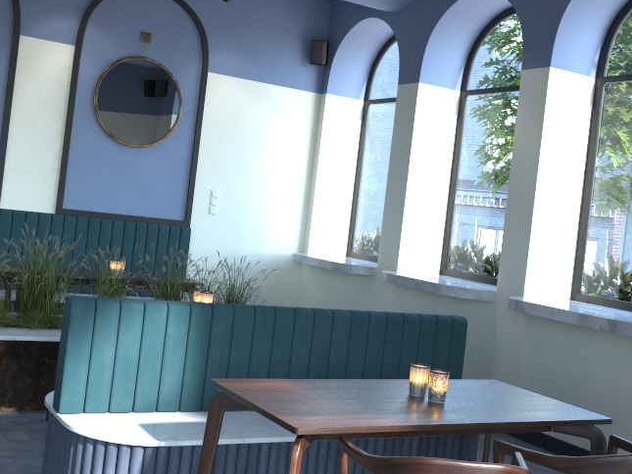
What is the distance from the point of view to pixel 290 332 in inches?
168

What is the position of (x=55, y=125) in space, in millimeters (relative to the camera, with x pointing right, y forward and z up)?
(-2341, 7790, 1000)

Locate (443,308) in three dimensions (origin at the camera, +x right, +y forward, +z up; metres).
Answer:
(1.04, 7.08, -0.58)

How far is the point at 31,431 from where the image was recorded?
5.03 metres

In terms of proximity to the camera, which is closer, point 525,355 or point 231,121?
point 525,355

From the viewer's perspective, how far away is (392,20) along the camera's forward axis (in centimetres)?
808

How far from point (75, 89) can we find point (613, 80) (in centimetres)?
461

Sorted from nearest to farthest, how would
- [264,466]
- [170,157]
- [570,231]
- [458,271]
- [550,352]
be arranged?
[264,466], [550,352], [570,231], [458,271], [170,157]

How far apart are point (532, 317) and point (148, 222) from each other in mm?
3824

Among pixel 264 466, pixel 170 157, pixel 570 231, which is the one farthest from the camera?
pixel 170 157

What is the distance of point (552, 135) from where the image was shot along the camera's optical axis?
632cm

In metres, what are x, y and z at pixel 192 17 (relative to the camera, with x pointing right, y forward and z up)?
(-1.19, 8.32, 2.12)

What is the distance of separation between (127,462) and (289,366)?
1024 millimetres

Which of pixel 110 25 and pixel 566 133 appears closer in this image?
pixel 566 133

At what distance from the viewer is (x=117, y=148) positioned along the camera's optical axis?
318 inches

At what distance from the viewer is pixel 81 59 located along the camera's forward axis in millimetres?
7855

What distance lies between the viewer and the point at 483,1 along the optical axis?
23.9ft

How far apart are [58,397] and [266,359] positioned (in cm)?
98

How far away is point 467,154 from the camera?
774cm

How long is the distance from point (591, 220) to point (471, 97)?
1847mm

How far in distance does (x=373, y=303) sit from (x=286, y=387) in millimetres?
4641

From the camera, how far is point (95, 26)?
7.89m

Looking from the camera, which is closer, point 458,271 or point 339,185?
point 458,271
